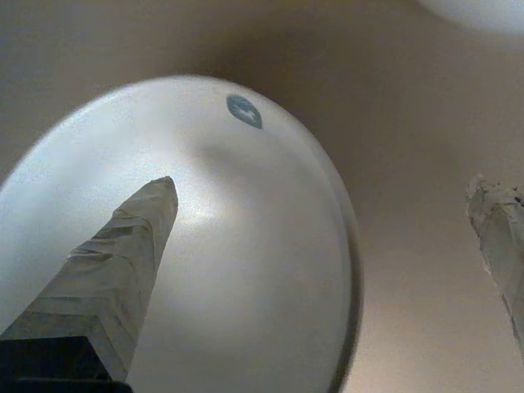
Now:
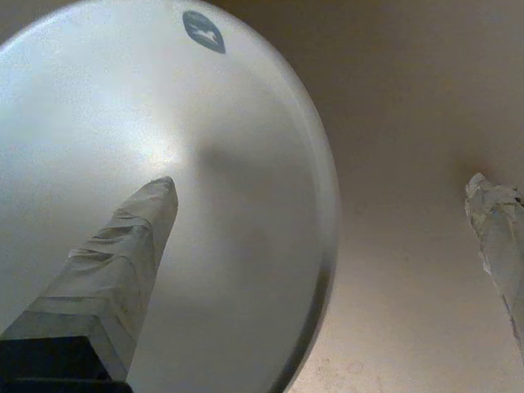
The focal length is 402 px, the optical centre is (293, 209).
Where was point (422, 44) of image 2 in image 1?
[440, 117]
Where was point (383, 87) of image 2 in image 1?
[405, 154]
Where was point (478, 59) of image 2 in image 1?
[492, 132]
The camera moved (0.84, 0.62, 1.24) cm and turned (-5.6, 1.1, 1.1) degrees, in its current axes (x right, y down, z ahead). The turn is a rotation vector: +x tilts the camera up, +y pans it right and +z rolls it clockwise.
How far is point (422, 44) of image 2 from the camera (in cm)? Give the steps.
Same point in image 1: (440, 117)
Lens distortion: small
With the camera's turn undone = (440, 117) rotated by (5.6, -1.1, -1.1) degrees = (433, 73)
Shift in y = 73 − 44 = 29 px
Pixels from centre = 73 − 209 = -136 px
Depth = (focal length × move down − pixels from centre × move ahead) ÷ shift = (402 × 0.62 − (-136) × 1.24) ÷ 29 = (249.24 − (-168.64)) ÷ 29 = 417.88 ÷ 29 = 14.4 cm
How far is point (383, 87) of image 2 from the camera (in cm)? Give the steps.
Same point in image 1: (405, 154)
Lens distortion: small
With the camera's turn undone = (405, 154) rotated by (5.6, -1.1, -1.1) degrees = (397, 112)
Shift in y = 112 − 87 = 25 px
Pixels from centre = 112 − 209 = -97 px
Depth = (focal length × move down − pixels from centre × move ahead) ÷ shift = (402 × 0.62 − (-97) × 1.24) ÷ 25 = (249.24 − (-120.28)) ÷ 25 = 369.52 ÷ 25 = 14.8 cm
